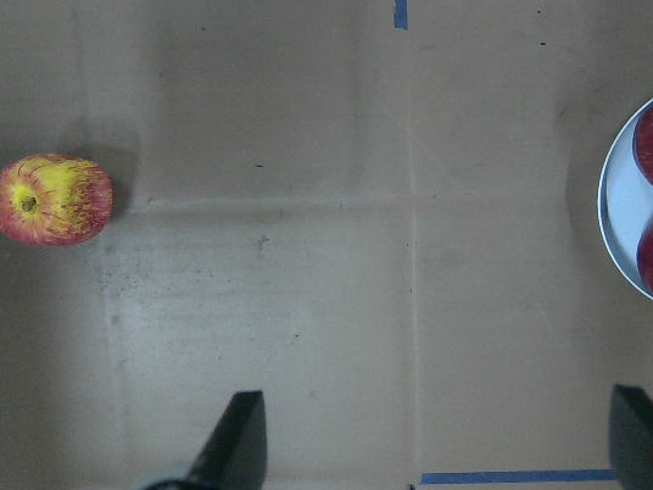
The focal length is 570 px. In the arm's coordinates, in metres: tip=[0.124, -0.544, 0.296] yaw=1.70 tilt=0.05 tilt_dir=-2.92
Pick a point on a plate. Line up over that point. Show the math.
Plate: at (629, 202)
Where the gripper would land: (412, 252)
Offset right in the picture: about 0.168 m
Offset up in the picture: about 0.038 m
Picture right, in the arm's axes = (cos(yaw), sin(yaw)) = (cos(1.70), sin(1.70)) = (-0.129, 0.992)
Picture up, in the arm's axes = (-sin(yaw), cos(yaw)) = (-0.992, -0.129)
Move = offset right * picture right + offset up * picture up = 0.168 * (-0.129, 0.992) + 0.038 * (-0.992, -0.129) = (-0.059, 0.162) m
New position = tip + move = (0.124, -0.544) + (-0.059, 0.162) = (0.065, -0.382) m
Distance to move = sqrt((-0.059)^2 + 0.162^2) = 0.172 m
Already lined up (within 0.02 m)? 0.172 >= 0.02, so no
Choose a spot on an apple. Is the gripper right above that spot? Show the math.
Apple: at (55, 196)
Where the gripper would land: (412, 252)
Offset right in the picture: about -0.246 m
Offset up in the picture: about 0.052 m
Picture right, in the arm's axes = (cos(yaw), sin(yaw)) = (cos(1.70), sin(1.70)) = (-0.129, 0.992)
Picture up, in the arm's axes = (-sin(yaw), cos(yaw)) = (-0.992, -0.129)
Move = offset right * picture right + offset up * picture up = -0.246 * (-0.129, 0.992) + 0.052 * (-0.992, -0.129) = (-0.020, -0.251) m
New position = tip + move = (0.124, -0.544) + (-0.020, -0.251) = (0.104, -0.795) m
Distance to move = sqrt((-0.020)^2 + (-0.251)^2) = 0.252 m
Lined up (within 0.02 m)? 0.252 >= 0.02, so no
